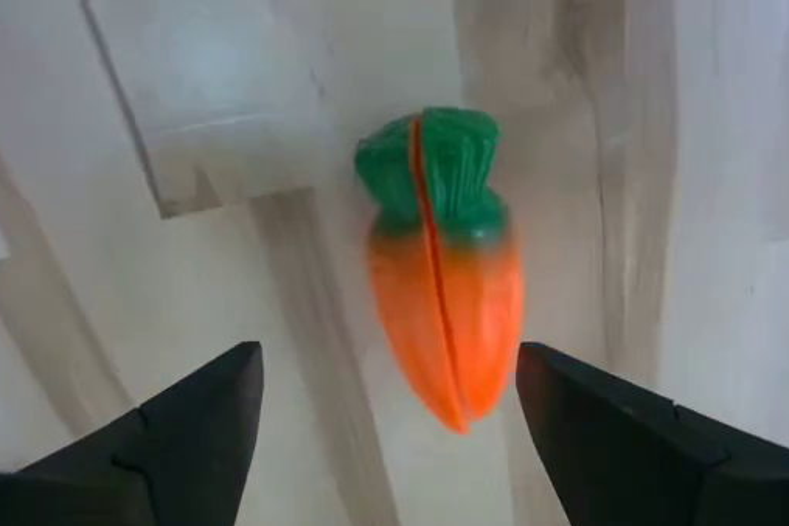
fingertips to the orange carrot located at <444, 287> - 0.9 inches
